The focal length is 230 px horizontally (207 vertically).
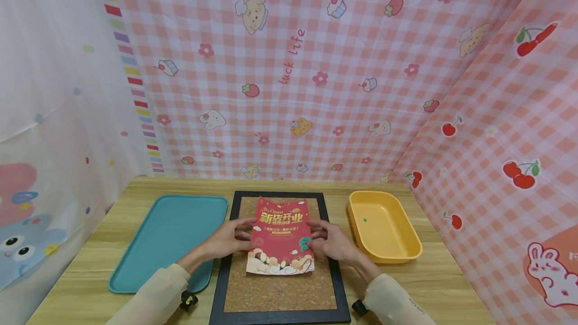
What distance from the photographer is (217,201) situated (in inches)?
28.35

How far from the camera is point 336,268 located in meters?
0.57

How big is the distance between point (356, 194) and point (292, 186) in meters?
0.22

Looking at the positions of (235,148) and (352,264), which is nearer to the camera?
(352,264)

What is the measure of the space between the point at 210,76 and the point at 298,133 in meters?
0.30

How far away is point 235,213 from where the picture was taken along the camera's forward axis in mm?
691

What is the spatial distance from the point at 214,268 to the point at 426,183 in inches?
27.94

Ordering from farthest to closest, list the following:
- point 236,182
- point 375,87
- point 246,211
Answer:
1. point 236,182
2. point 246,211
3. point 375,87

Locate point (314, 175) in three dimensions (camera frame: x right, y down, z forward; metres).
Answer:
(0.087, 0.053, 0.830)

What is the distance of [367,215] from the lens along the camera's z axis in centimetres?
72.2

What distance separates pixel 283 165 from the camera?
79.3 cm

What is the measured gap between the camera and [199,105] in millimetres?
611

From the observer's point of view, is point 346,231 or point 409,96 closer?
point 409,96

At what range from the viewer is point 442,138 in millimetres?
671

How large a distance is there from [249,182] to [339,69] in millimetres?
497

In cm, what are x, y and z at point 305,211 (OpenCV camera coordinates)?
(4.4, 16.5, 67.6)

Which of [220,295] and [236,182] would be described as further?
[236,182]

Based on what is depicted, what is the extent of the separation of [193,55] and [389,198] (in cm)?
68.9

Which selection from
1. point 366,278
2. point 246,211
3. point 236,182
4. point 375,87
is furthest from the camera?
point 236,182

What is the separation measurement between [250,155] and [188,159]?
207mm

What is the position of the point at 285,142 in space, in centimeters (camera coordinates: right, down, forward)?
(-1.8, -7.3, 73.3)

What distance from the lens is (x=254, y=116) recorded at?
0.65m

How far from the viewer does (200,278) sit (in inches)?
21.37
